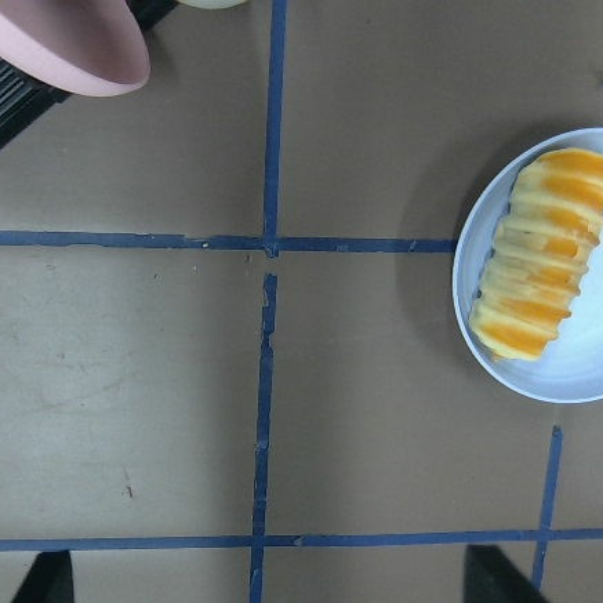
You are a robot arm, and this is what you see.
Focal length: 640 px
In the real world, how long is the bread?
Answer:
0.153 m.
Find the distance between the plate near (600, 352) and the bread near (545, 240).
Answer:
0.126 m.
